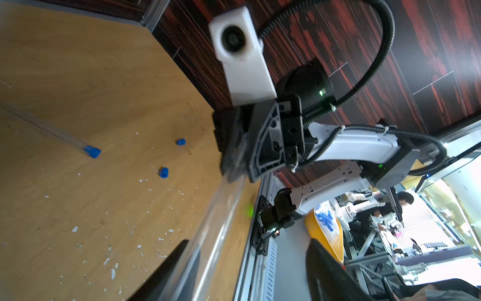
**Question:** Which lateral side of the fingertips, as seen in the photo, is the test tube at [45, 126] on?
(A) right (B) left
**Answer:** B

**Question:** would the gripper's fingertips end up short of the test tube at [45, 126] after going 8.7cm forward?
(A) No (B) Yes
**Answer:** B

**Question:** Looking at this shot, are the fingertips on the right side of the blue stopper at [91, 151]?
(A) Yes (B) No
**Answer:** A

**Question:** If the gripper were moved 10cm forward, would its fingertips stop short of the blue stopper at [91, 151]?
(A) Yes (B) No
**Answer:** A

